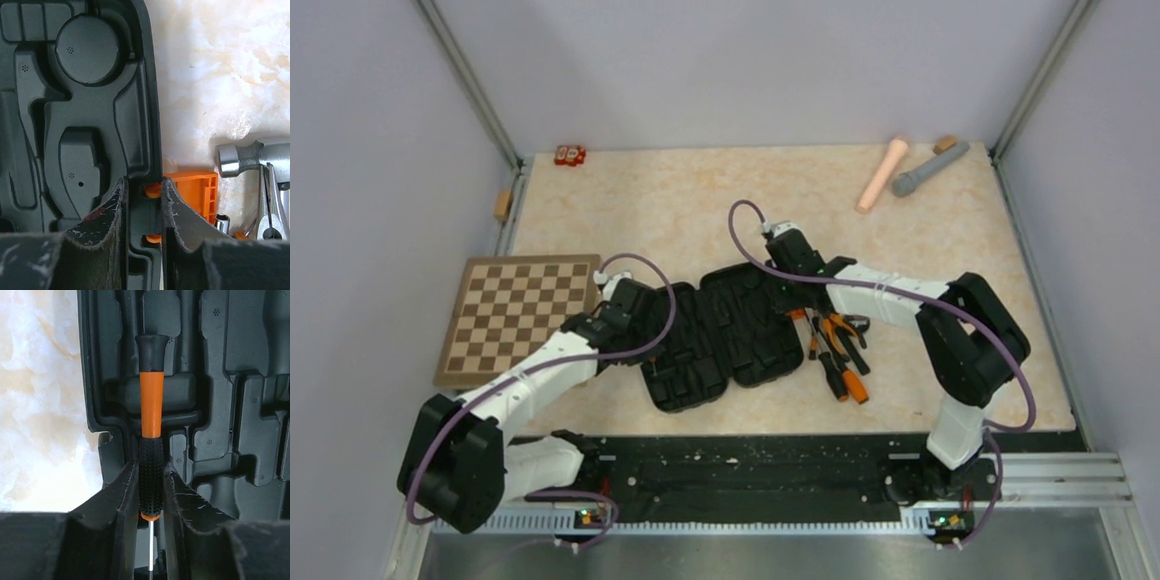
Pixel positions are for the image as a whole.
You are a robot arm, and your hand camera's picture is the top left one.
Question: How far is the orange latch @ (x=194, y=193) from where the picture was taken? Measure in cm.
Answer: 16.7 cm.

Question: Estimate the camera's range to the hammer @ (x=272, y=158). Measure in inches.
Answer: That's 5.8 in.

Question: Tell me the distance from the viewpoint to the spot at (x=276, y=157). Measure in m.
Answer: About 0.147 m from the camera.

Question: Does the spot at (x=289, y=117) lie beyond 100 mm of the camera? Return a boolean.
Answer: True

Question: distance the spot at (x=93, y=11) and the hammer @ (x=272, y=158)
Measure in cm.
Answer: Close to 12.9 cm.

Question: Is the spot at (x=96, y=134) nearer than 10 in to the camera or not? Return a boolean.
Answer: True

